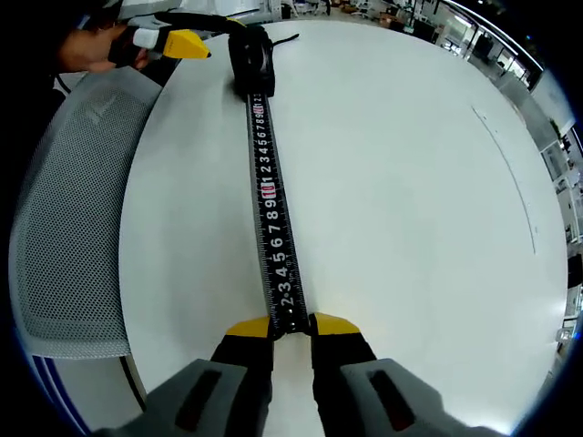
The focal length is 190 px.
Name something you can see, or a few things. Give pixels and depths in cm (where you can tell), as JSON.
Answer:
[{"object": "case", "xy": [250, 56]}, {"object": "grey mesh chair", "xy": [74, 209]}, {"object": "numbered blade", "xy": [271, 195], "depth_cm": 13.4}]

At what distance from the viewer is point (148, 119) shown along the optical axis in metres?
0.202

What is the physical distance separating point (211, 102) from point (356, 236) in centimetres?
23.2

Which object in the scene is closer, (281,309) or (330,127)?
(281,309)

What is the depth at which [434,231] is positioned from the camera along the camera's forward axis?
13.8 cm

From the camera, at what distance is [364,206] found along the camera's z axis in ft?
0.482

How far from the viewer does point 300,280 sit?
0.382 feet

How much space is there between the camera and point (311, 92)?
189 millimetres

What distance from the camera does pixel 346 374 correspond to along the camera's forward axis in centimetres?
5.2

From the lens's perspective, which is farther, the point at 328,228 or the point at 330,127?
the point at 330,127

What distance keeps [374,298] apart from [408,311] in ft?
0.112

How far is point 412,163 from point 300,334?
0.182 meters

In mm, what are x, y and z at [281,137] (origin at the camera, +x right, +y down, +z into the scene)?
(-12, -84, 169)

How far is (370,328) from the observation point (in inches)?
4.75

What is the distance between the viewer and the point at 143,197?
160 millimetres

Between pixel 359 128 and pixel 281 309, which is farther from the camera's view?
pixel 359 128

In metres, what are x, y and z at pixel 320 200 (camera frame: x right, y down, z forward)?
(0.020, -0.019, 0.150)

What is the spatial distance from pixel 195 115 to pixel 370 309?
27.7cm
